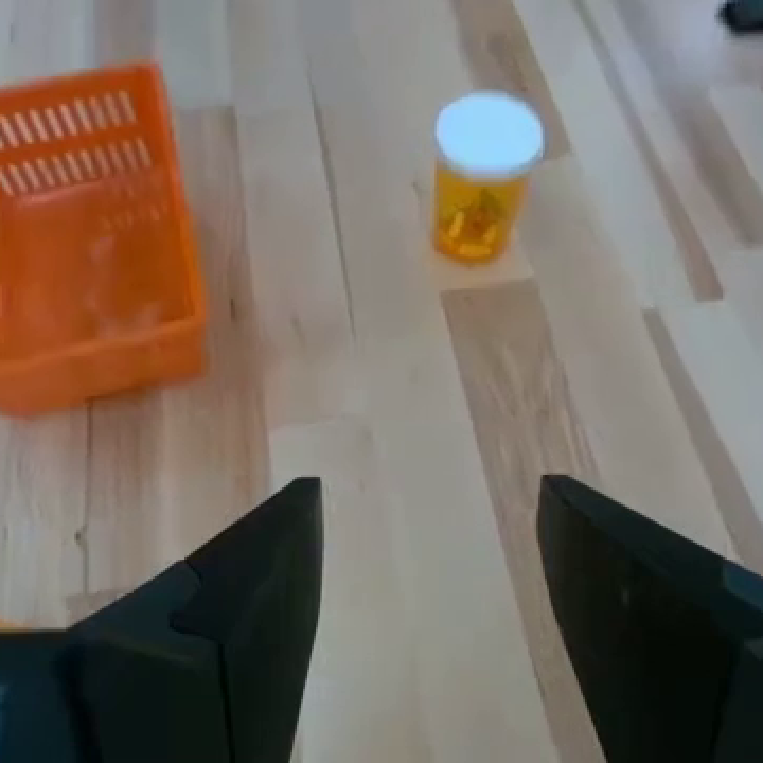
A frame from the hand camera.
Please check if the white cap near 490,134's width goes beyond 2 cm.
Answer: Yes
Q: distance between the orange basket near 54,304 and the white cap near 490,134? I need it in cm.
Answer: 21.3 cm
